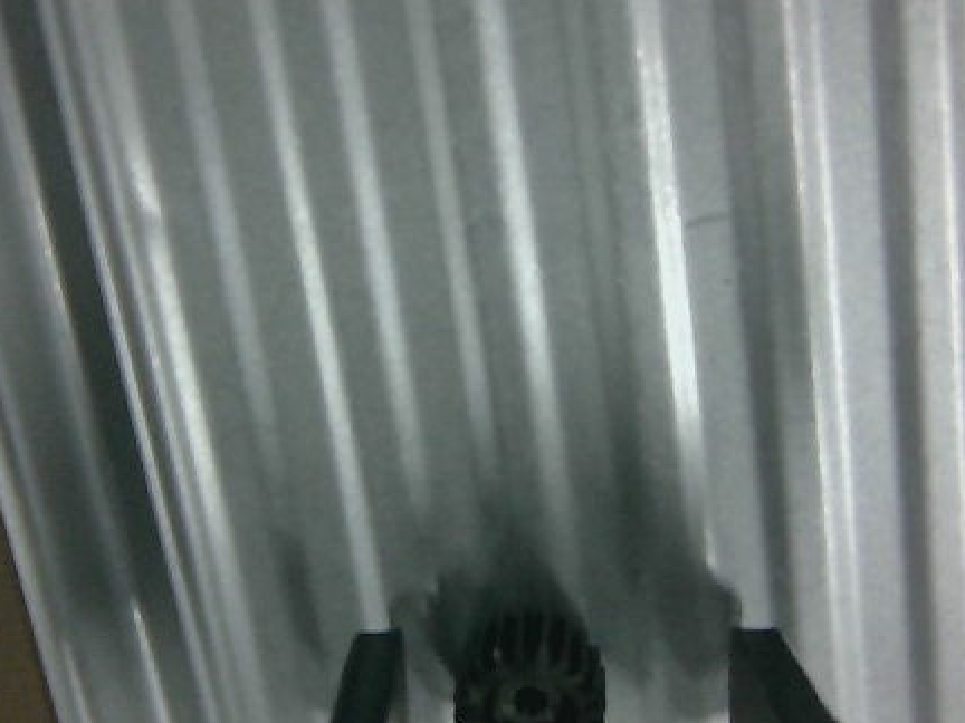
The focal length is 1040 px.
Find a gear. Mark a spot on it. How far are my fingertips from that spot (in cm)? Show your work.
Where the fingertips would meet: at (565, 688), depth ≈ 16.0 cm
Gear: at (532, 681), depth ≈ 14.7 cm
Ahead = object depth − fingertip depth = 14.7 − 16.0 = -1.3 cm
Right of the fingertips ≈ -0.6 cm
Down from the fingertips ≈ -0.6 cm
Total distance = √(ahead² + right² + down²) = √((-1.3)² + (-0.6)² + (-0.6)²) = 1.6 cm
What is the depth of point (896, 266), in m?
0.14
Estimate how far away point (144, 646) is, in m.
0.16
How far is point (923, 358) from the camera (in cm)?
14.7
